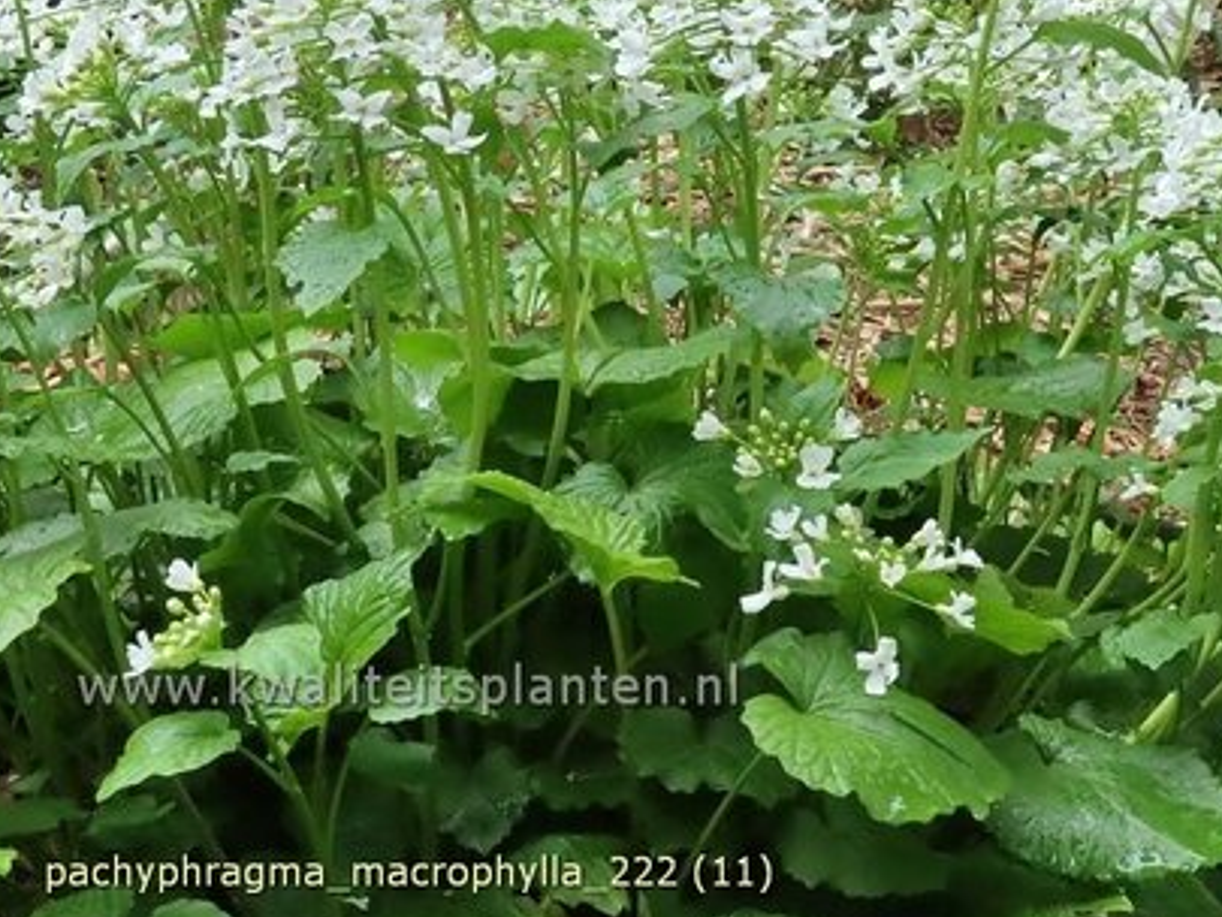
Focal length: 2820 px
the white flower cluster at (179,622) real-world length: 3.0 centimeters
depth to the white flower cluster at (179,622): 76.3 centimeters
